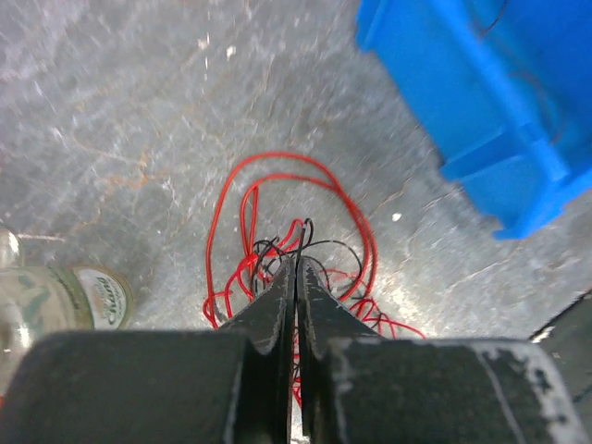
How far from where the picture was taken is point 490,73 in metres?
0.207

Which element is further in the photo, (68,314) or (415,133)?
(415,133)

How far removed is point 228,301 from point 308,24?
0.822 feet

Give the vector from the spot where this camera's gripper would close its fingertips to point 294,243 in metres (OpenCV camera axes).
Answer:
(-0.004, -0.002, 0.153)

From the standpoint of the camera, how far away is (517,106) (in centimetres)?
20.5

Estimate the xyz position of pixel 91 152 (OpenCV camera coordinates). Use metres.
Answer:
(-0.176, -0.059, 0.300)

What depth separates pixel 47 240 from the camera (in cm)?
29.1

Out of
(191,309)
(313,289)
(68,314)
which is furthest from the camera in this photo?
(191,309)

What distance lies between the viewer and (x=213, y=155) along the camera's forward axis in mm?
305

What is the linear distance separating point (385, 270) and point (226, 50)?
234 mm

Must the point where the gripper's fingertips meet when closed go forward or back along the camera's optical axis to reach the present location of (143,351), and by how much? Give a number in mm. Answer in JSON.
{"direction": "back", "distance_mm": 117}

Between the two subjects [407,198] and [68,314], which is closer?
[68,314]

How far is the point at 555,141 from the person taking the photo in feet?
1.047

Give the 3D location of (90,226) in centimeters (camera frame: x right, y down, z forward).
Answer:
(-17.3, 0.3, 29.5)

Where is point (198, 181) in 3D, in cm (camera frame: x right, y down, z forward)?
(-8.6, -3.4, 30.3)

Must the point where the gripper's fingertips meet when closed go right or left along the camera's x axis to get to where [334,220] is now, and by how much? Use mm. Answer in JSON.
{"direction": "right", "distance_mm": 30}

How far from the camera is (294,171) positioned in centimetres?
30.8

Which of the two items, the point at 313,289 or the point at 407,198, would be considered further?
the point at 407,198

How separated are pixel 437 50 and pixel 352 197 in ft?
0.412

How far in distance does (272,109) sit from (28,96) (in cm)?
20.5

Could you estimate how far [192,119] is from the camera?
0.307 metres

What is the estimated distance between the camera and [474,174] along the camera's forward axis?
260mm

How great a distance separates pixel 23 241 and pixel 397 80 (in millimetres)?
337

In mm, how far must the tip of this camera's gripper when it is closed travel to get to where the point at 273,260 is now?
153

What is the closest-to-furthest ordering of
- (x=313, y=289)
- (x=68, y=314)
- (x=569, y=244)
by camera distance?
(x=313, y=289) < (x=68, y=314) < (x=569, y=244)

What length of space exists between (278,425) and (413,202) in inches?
10.65

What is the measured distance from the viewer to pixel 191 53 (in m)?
0.313
